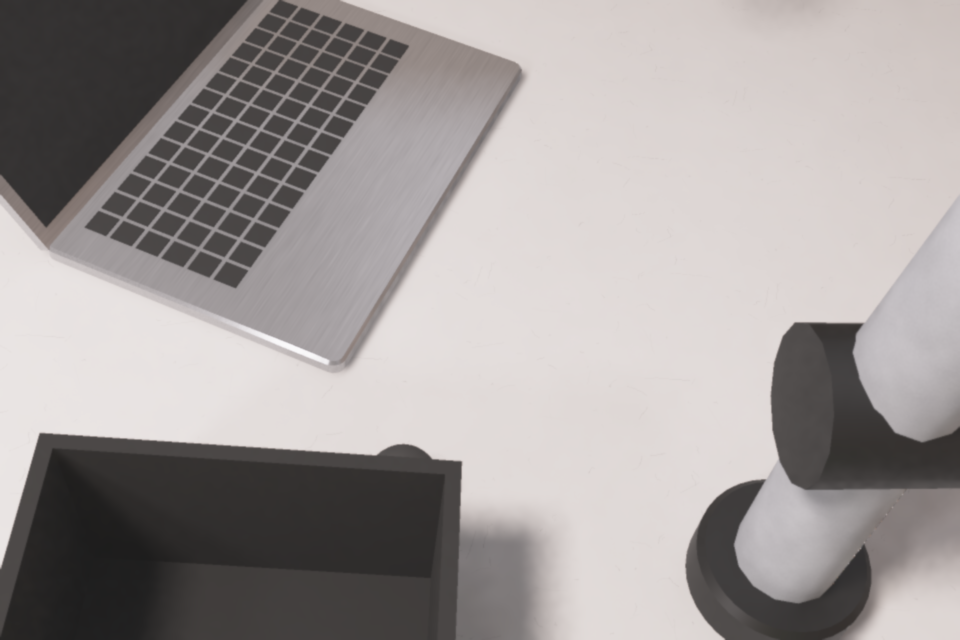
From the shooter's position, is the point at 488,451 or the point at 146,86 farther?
the point at 146,86

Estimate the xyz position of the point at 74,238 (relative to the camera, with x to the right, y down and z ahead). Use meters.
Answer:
(-0.262, -0.053, 0.769)

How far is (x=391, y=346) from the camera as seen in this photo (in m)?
0.76

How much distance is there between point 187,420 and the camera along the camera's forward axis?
2.330 ft

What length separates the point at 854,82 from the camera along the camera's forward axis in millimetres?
951

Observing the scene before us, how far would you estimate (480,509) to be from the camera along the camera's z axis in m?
0.69

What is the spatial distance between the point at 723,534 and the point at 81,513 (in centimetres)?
34.2

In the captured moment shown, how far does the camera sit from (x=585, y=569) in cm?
67.6

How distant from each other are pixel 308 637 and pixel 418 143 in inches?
14.47

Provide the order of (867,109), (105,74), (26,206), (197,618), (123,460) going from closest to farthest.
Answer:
(123,460) → (197,618) → (26,206) → (105,74) → (867,109)

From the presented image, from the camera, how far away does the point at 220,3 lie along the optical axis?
0.89 m

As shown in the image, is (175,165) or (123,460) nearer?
(123,460)

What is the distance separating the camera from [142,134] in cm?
82.7

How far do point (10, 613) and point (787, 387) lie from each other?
35.7 centimetres

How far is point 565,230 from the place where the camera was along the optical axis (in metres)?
0.83

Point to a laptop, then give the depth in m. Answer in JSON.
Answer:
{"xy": [239, 153], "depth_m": 0.827}

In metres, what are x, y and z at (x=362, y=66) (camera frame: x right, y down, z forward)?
(-0.088, -0.189, 0.890)

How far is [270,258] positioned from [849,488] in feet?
1.33
